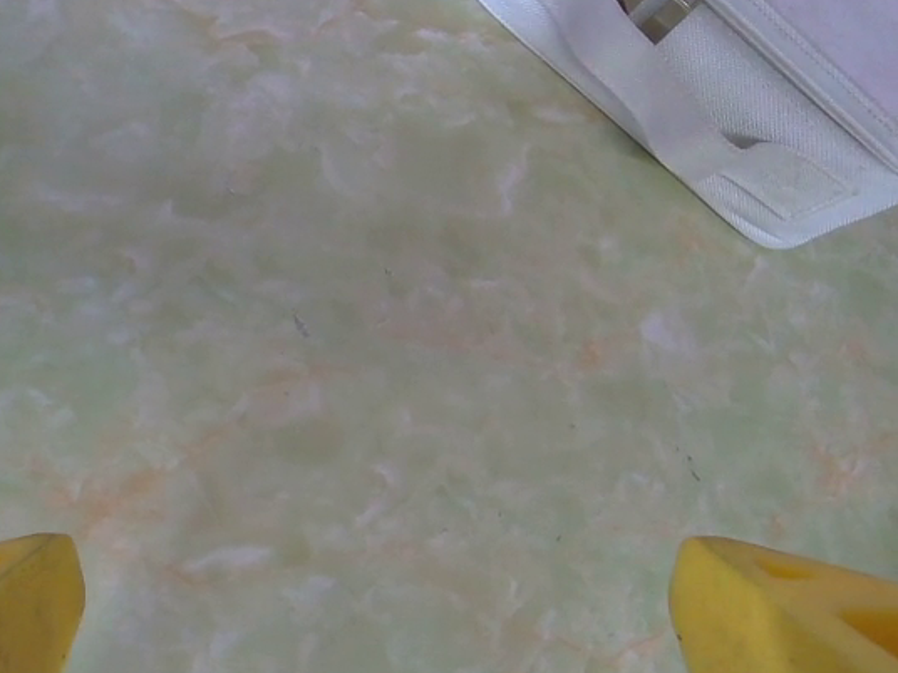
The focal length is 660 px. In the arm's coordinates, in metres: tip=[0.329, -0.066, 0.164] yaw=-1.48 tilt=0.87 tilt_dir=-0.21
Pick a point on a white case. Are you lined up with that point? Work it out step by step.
White case: pixel (702, 72)
Going straight down, the gripper lands at: (235, 528)
Offset right in the picture ~ 0.176 m
Offset up in the picture ~ 0.188 m
Picture right, in the arm's axes = (cos(yaw), sin(yaw)) = (cos(-1.48), sin(-1.48)) = (0.091, -0.996)
Picture up, in the arm's axes = (-sin(yaw), cos(yaw)) = (0.996, 0.091)
Move = offset right * picture right + offset up * picture up = 0.176 * (0.091, -0.996) + 0.188 * (0.996, 0.091) = (0.203, -0.158) m
New position = tip + move = (0.329, -0.066) + (0.203, -0.158) = (0.532, -0.224) m
Length of the move = sqrt(0.203**2 + (-0.158)**2) = 0.257 m
Lined up (within 0.02 m)? 0.257 >= 0.02, so no
